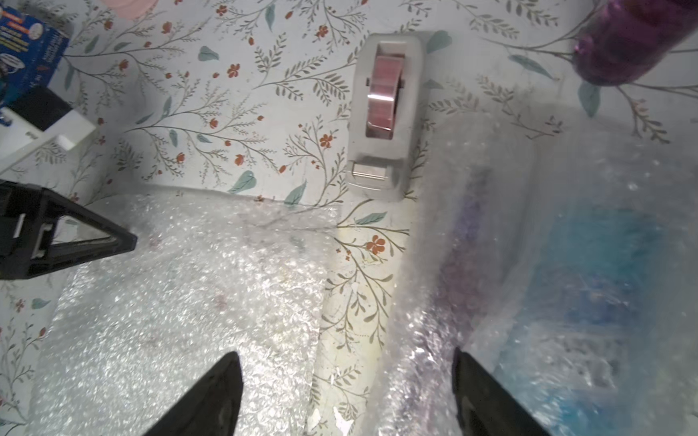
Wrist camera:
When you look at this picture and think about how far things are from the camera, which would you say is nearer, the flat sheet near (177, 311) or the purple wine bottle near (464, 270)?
purple wine bottle
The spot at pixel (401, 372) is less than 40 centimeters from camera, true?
yes
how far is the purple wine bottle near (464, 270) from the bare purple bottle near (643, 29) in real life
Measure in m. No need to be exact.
0.18
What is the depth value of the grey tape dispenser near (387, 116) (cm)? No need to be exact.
20
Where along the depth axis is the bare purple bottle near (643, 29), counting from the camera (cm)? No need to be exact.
17
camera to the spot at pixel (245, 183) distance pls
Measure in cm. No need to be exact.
28
